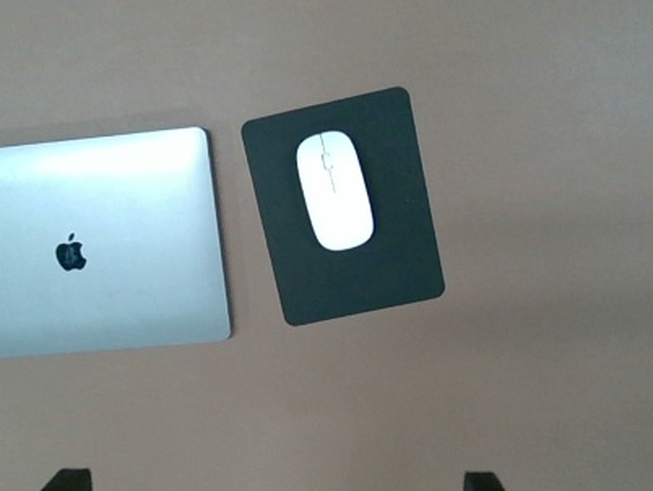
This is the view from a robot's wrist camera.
Report the point-to-point distance between the mouse at column 337, row 191 and pixel column 18, row 23.

345 mm

Report the point-to-point distance between pixel column 538, row 438 and the laptop at column 70, row 244.

518 mm

Report the point-to-point distance between pixel column 203, row 371 and pixel column 462, row 210.

309 mm

Report the point-to-point distance between pixel column 583, row 356 and pixel column 221, row 23.

486 mm

I'd like the distance from the camera to the mouse at column 337, row 191.

595 mm

Tell me how far into the scene pixel column 538, row 438 sits, measured from the camera.

653 mm

What's the depth to the laptop at column 70, row 244?

622 mm

